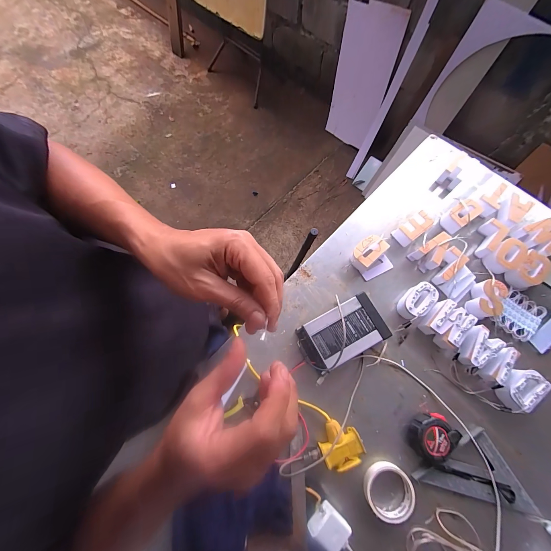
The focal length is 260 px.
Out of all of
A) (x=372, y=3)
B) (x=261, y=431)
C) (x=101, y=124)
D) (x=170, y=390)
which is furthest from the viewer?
(x=101, y=124)

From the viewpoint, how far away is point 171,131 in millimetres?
1767

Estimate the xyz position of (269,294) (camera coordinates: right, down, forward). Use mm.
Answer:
(-5, 16, 214)

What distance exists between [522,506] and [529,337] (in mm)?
340

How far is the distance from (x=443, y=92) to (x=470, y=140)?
0.289 meters

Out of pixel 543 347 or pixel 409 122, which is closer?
pixel 543 347

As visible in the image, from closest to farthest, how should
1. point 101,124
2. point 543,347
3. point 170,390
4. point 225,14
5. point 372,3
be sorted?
1. point 170,390
2. point 543,347
3. point 372,3
4. point 225,14
5. point 101,124

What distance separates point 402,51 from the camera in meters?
1.303

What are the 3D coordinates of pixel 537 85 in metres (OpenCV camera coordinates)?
(1.079, -0.782, 1.075)

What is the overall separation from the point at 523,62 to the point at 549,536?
1.536 metres

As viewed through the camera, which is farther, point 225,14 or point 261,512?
point 225,14

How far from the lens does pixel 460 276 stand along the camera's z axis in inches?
24.76

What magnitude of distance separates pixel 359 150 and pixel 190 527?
184.7 centimetres

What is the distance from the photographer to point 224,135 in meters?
1.771

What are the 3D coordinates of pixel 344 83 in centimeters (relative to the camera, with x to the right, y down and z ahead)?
(41.9, -116.0, 157.8)

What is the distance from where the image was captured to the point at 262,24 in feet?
4.466

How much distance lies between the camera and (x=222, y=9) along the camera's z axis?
154.9cm

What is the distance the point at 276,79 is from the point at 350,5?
1.912ft

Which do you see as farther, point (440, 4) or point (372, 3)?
point (372, 3)

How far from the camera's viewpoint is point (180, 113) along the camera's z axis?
1.848 meters

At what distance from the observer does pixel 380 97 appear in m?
1.484

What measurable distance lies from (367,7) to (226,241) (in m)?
1.761

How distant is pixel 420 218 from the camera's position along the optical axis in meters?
0.664
